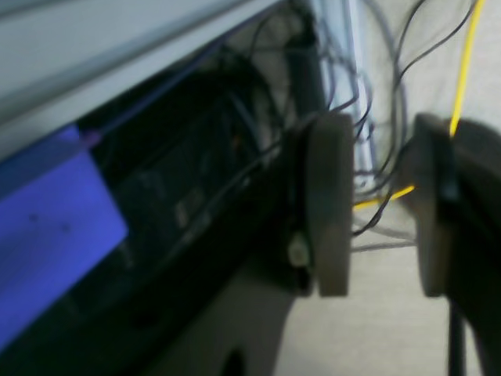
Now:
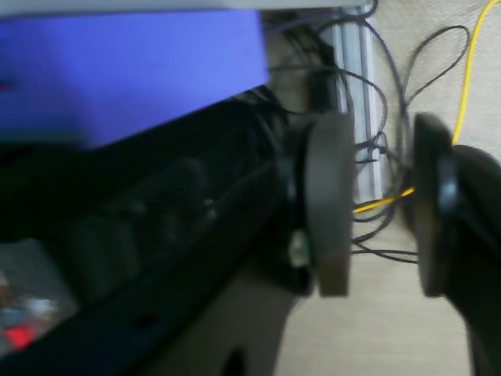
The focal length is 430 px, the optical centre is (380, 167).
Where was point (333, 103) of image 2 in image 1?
[316, 76]
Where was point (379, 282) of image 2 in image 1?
[374, 251]
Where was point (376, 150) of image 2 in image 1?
[369, 125]
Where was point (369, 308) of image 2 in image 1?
[364, 274]
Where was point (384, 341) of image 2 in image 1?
[381, 304]
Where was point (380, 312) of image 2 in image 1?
[377, 278]
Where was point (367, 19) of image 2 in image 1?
out of view
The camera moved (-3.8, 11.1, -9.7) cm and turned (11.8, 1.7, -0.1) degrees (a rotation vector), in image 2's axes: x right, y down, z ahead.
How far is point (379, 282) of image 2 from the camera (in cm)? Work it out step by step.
Same point in image 1: (374, 251)
Lens distortion: small
With the camera's turn undone = (374, 251) rotated by (-11.8, -1.7, 0.1) degrees = (360, 348)
Parallax in y = 348 - 282 = 66 px
Pixels from centre = 348 - 167 = 181 px
Depth = (focal length * move down - pixels from centre * move ahead) / parallax = (430 * 11.1 - 181 * (-9.7)) / 66 = (4773 - (-1755.7)) / 66 = 6528.7 / 66 = 98.9 cm
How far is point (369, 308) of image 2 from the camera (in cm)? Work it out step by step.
Same point in image 1: (364, 274)
Lens distortion: small
With the camera's turn undone = (364, 274) rotated by (-11.8, -1.7, 0.1) degrees = (349, 375)
Parallax in y = 375 - 308 = 67 px
Pixels from centre = 375 - 167 = 208 px
Depth = (focal length * move down - pixels from centre * move ahead) / parallax = (430 * 11.1 - 208 * (-9.7)) / 67 = (4773 - (-2017.6)) / 67 = 6790.6 / 67 = 101.4 cm
